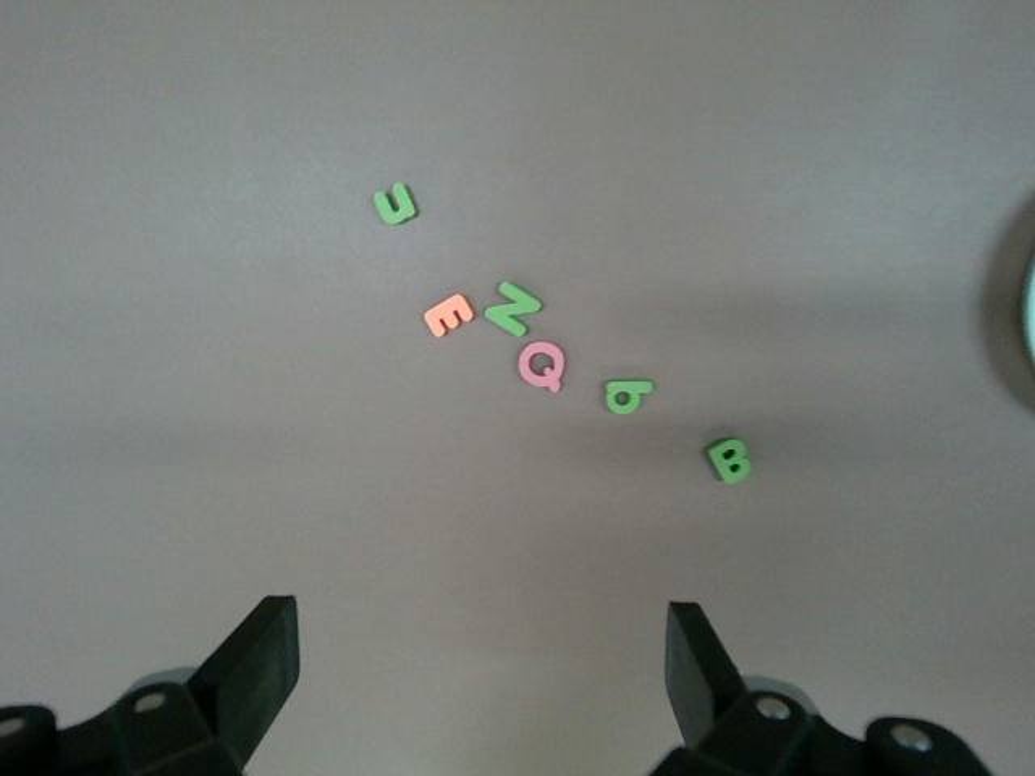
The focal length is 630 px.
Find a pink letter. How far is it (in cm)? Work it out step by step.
Position in the image: (547, 379)
Opposite edges: (519, 359), (563, 370)
Apparent span = √((563 − 519)² + (370 − 359)²) = 45 px
True span ≈ 3.3 cm
Distance from the camera = focal length × true span / apparent span = 630 × 3.3 / 45 = 46.2 cm
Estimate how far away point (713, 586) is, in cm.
49.2
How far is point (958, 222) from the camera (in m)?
0.426
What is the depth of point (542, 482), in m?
0.479
